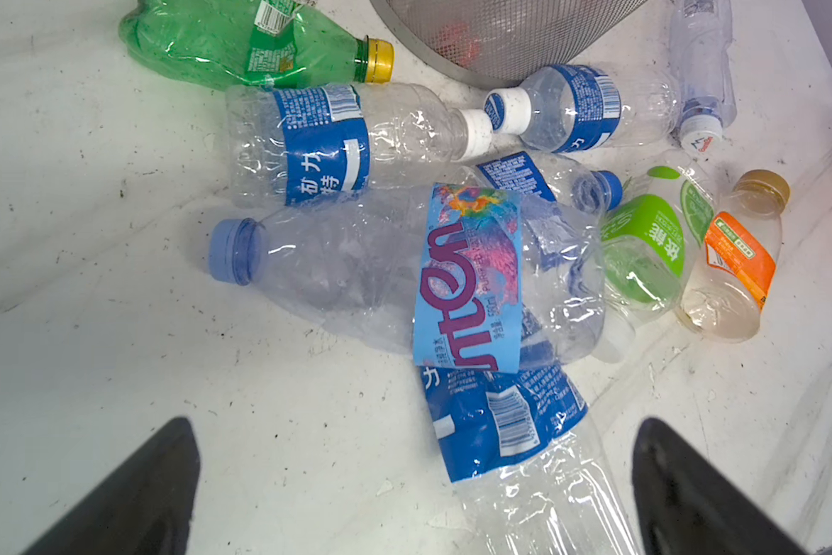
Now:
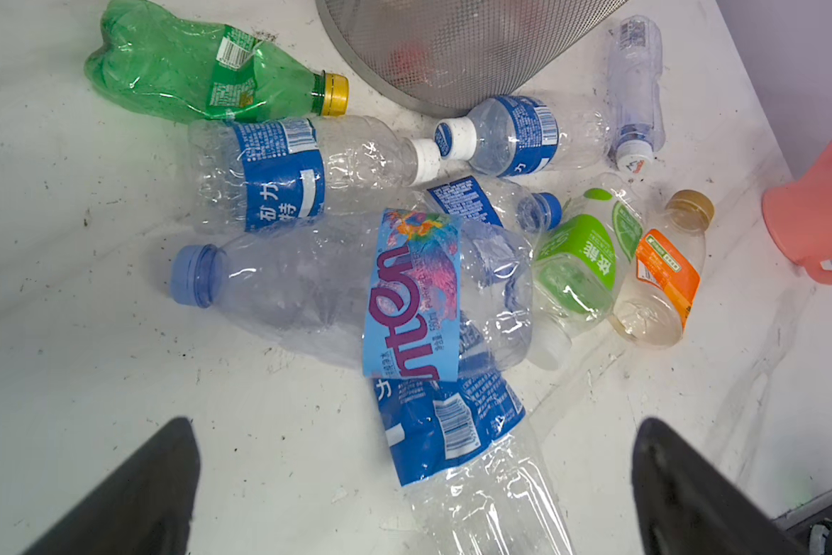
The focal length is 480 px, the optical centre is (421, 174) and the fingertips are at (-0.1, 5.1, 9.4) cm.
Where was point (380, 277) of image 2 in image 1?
[432, 257]
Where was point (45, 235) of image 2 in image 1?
[81, 206]
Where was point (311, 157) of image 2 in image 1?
[355, 126]
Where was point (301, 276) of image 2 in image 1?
[344, 254]
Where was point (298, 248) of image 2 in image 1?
[341, 224]
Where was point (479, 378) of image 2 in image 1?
[539, 370]
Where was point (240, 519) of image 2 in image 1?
[281, 509]
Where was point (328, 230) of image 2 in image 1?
[374, 205]
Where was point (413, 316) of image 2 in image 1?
[469, 299]
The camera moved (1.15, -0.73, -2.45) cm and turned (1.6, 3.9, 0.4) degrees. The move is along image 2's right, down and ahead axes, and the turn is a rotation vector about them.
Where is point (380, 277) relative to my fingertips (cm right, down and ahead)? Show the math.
Same point in image 1: (432, 257)
Lens distortion: small
Corrected for the turn = (432, 257) rotated by (-1.6, -3.9, -0.4) degrees = (400, 271)
Shift in x = 400 - 380 = 20 px
Pixels from centre = 400 - 421 = -21 px
Depth = (focal length × move right - pixels from centre × move ahead) / shift = (480 × 1.15 - (-21) × (-2.45)) / 20 = (552 - 51.45) / 20 = 500.55 / 20 = 25.0 cm
Right of the camera ≈ -2.1 cm
Down from the camera ≈ 5.0 cm
Offset = (right, down, depth) - fingertips = (-2.1, 5.0, 25.0) - (-0.1, 5.1, 9.4) = (-2.0, -0.1, 15.6) cm
Is that point where the fingertips would close? no
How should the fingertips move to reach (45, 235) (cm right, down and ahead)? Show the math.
Same point in image 1: (81, 206)
Lens distortion: small
Corrected for the turn = (81, 206) rotated by (-1.6, -3.9, -0.4) degrees = (29, 224)
Shift in x = 29 - 45 = -16 px
Pixels from centre = 29 - 421 = -392 px
Depth = (focal length × move right - pixels from centre × move ahead) / shift = (480 × 1.15 - (-392) × (-2.45)) / (-16) = (552 - 960.4) / (-16) = -408.4 / (-16) = 25.5 cm
Right of the camera ≈ -20.0 cm
Down from the camera ≈ 3.0 cm
Offset = (right, down, depth) - fingertips = (-20.0, 3.0, 25.5) - (-0.1, 5.1, 9.4) = (-19.9, -2.1, 16.1) cm
Is that point where the fingertips would close? no
